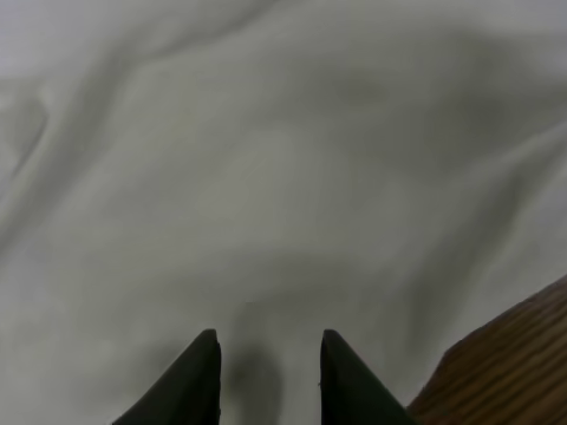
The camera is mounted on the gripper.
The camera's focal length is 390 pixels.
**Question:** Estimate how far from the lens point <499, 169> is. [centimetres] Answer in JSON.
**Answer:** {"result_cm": 13.6}

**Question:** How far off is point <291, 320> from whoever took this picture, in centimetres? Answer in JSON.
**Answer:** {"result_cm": 12.2}

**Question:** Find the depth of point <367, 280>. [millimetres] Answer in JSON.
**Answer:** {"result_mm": 127}

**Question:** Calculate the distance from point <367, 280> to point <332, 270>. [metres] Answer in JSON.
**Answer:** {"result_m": 0.013}

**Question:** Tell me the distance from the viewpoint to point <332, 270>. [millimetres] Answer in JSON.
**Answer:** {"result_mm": 124}

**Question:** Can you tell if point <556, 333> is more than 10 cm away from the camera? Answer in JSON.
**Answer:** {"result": true}

